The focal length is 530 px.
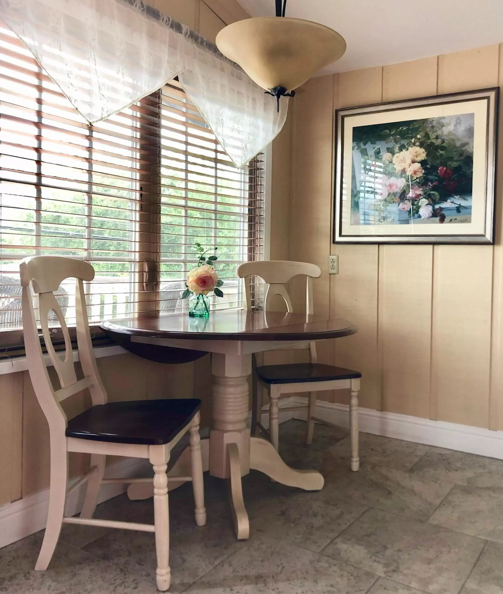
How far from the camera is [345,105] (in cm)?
319

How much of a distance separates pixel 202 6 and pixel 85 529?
2.45m

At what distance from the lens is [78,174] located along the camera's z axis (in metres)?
2.10

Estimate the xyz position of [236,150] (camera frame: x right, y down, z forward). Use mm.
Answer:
(-78, -766, 2756)

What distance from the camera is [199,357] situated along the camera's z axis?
241cm

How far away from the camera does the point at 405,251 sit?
9.86 feet

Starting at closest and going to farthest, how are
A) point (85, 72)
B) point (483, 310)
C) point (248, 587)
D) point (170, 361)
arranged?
point (248, 587) → point (85, 72) → point (170, 361) → point (483, 310)

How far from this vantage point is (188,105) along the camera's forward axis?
2.61 m

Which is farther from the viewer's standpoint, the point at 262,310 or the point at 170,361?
the point at 262,310

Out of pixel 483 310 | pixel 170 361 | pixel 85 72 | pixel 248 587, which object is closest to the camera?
pixel 248 587

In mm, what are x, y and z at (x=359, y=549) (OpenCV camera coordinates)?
(378, 887, 1845)

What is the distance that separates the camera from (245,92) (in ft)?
9.23

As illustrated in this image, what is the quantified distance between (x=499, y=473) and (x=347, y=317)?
1168 millimetres

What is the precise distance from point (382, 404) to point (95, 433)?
197cm

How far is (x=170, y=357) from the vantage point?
91.3 inches

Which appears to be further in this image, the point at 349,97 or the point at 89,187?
the point at 349,97

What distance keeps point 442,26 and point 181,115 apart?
54.8 inches

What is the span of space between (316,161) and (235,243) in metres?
0.78

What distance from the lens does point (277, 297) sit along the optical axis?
332cm

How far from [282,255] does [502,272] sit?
4.21 ft

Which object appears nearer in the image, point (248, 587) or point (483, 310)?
point (248, 587)

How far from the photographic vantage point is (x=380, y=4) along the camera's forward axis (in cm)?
260

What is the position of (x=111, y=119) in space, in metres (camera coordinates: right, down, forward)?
(-0.59, -0.75, 2.22)
